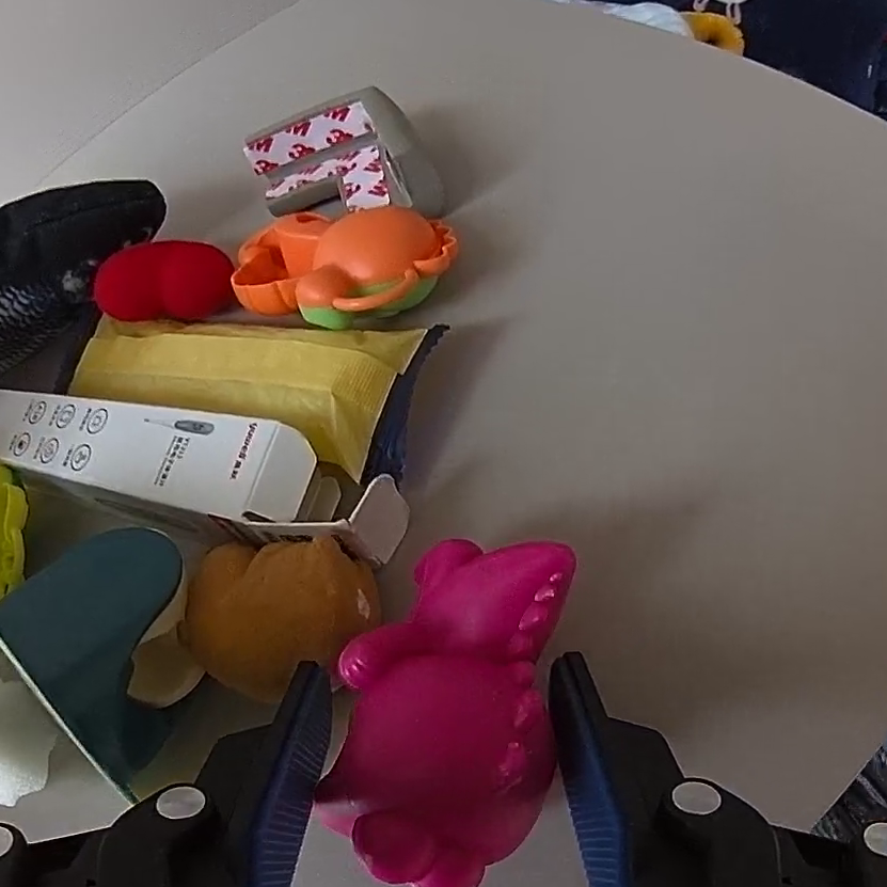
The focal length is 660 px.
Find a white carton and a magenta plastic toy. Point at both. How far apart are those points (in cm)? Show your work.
White carton: at (153, 447), depth ≈ 15.9 cm
Magenta plastic toy: at (452, 703), depth ≈ 10.4 cm
Offset across the image ≈ 9.1 cm
Depth offset = 15.9 − 10.4 = 5.5 cm
Total distance = √(offset across the image² + depth offset²) = √(9.1² + 5.5²) = 10.6 cm
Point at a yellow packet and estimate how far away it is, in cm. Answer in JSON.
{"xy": [249, 378], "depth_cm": 16.7}
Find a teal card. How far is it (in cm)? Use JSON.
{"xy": [89, 639], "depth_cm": 12.1}
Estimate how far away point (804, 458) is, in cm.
14.2
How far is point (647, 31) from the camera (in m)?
0.234
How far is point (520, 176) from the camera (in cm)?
20.5
